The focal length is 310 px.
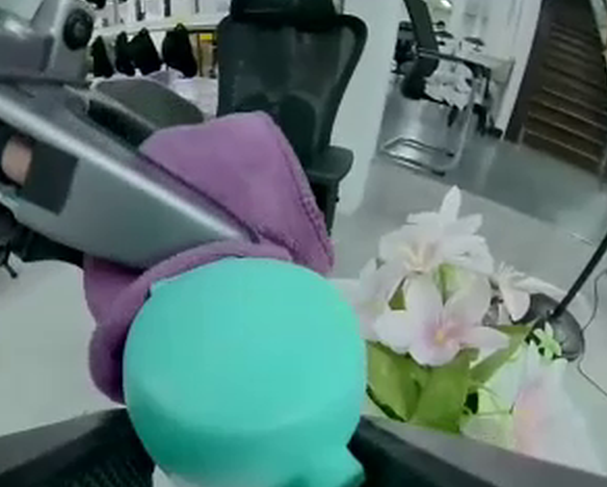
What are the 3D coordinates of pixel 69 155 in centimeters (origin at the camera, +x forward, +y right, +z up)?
(7.4, -6.5, 2.7)

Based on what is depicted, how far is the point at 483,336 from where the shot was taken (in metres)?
0.17

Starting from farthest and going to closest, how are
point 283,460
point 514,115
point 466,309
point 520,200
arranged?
1. point 514,115
2. point 520,200
3. point 466,309
4. point 283,460

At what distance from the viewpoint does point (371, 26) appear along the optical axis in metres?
1.43

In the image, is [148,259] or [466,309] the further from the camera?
[466,309]

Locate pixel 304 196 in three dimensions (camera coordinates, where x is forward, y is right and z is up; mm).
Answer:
(127, 1, 19)

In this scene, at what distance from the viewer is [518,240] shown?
1652mm

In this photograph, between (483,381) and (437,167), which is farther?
(437,167)

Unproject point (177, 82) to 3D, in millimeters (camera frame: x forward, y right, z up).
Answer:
(1429, -608, 829)

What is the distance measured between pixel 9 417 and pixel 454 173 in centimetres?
246.1

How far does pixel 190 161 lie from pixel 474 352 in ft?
0.55

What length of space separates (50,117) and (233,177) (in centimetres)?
6.8

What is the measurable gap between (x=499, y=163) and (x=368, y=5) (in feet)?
4.98

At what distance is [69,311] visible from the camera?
1071 millimetres

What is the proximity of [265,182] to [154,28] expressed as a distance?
1.78 meters

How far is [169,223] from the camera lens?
93 mm

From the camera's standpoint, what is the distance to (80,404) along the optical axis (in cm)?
78.7

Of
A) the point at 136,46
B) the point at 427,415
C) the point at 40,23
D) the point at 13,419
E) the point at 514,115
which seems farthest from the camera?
the point at 514,115

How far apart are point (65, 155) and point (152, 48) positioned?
1828 millimetres

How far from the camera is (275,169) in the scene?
125 mm

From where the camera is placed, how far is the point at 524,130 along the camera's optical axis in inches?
110.89

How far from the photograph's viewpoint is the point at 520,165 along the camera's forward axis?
7.603 ft

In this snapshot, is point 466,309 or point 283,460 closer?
point 283,460
